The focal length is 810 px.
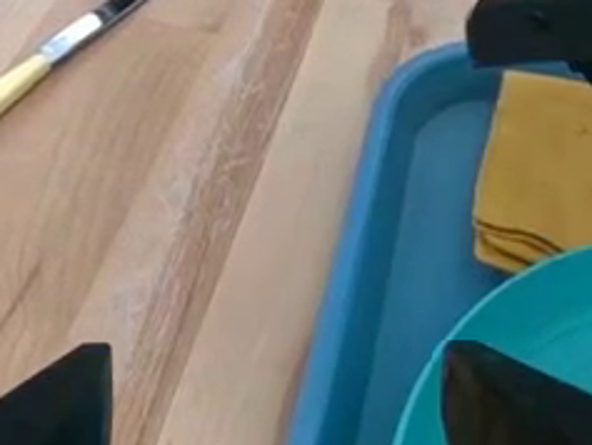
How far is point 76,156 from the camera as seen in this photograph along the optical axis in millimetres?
354

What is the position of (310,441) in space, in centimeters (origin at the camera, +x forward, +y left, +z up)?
(25.1, -0.4, -6.7)

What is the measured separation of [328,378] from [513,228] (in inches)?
4.15

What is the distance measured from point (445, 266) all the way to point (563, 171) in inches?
2.80

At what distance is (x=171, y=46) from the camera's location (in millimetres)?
410

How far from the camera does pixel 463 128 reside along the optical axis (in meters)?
0.381

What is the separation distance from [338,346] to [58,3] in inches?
10.38

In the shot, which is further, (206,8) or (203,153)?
(206,8)

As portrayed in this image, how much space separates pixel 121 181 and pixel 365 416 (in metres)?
0.146

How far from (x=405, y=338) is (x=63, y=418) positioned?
23.4 centimetres

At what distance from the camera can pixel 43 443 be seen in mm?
72

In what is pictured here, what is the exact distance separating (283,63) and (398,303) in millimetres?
151

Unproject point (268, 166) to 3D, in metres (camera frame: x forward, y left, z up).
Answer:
(0.360, 0.013, 0.025)

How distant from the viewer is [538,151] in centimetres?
36.1

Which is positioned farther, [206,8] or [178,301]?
[206,8]

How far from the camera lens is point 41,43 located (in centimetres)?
40.4

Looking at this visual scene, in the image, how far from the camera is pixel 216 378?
0.286 m

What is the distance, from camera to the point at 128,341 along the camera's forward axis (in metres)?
0.293

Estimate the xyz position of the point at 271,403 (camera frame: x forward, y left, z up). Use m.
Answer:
(0.282, 0.010, -0.063)

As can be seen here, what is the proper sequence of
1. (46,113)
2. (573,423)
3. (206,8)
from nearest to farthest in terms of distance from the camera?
(573,423), (46,113), (206,8)

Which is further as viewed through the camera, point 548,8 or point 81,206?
point 81,206

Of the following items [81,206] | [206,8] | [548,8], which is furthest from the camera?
[206,8]

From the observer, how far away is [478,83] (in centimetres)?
39.1
